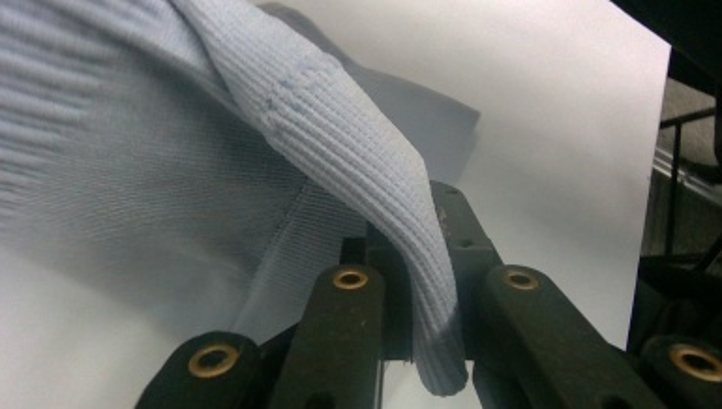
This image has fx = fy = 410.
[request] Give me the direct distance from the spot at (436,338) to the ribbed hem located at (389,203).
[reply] about 2.8 centimetres
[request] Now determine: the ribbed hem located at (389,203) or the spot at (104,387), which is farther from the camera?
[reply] the spot at (104,387)
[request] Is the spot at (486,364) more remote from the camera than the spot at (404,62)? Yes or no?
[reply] no
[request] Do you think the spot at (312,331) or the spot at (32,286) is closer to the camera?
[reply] the spot at (312,331)
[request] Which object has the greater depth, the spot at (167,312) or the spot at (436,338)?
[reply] the spot at (167,312)
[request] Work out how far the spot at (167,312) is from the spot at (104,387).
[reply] about 3.2 centimetres
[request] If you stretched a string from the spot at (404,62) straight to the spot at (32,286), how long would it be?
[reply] about 21.8 centimetres
